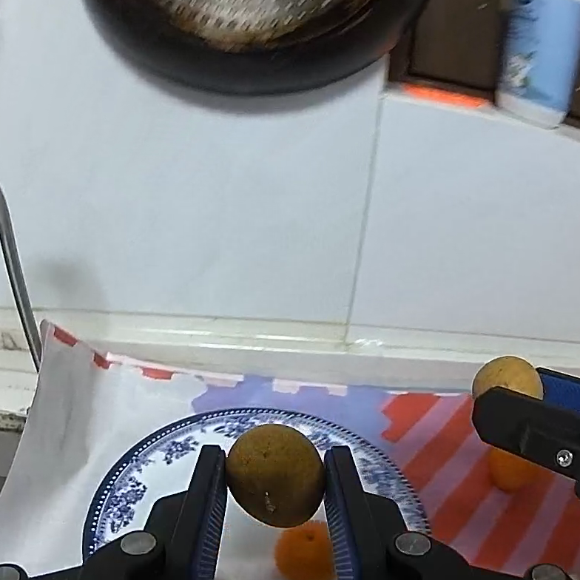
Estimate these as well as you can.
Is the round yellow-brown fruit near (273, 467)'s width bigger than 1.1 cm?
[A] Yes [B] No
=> [A]
